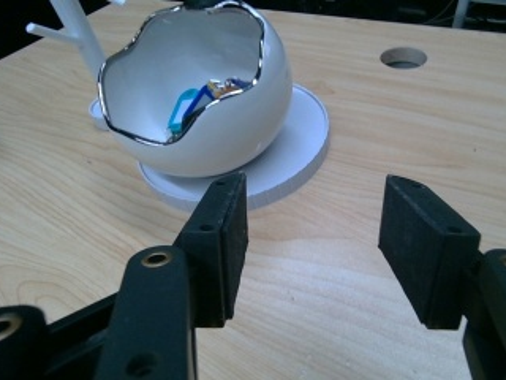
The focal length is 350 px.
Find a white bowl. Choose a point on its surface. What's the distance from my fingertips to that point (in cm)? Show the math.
Where the fingertips would meet: pixel (314, 209), depth ≈ 11.2 cm
White bowl: pixel (193, 46), depth ≈ 28.9 cm
Ahead = object depth - fingertip depth = 28.9 - 11.2 = 17.7 cm
Right of the fingertips ≈ -8.8 cm
Down from the fingertips ≈ -12.7 cm
Straight-line distance = √(ahead² + right² + down²) = √(17.7² + (-8.8)² + (-12.7)²) = 23.5 cm
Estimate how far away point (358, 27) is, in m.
0.443
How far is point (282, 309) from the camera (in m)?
0.203
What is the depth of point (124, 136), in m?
0.218
